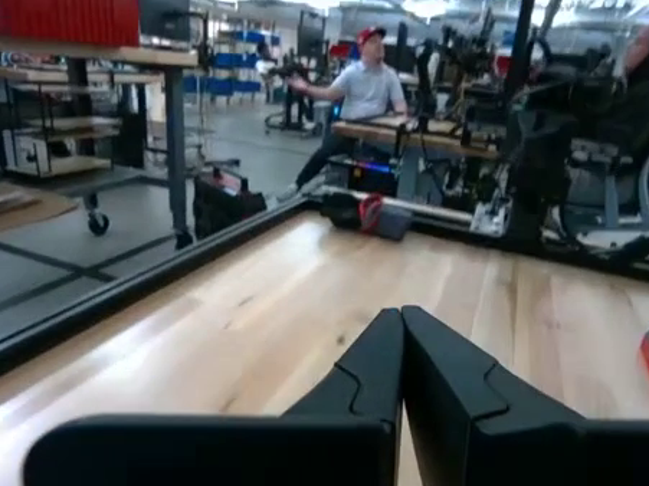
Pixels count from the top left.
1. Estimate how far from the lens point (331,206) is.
about 74.4 centimetres
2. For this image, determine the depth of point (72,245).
about 256.9 centimetres
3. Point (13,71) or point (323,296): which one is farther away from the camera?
point (13,71)
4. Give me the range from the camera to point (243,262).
about 59.3 centimetres
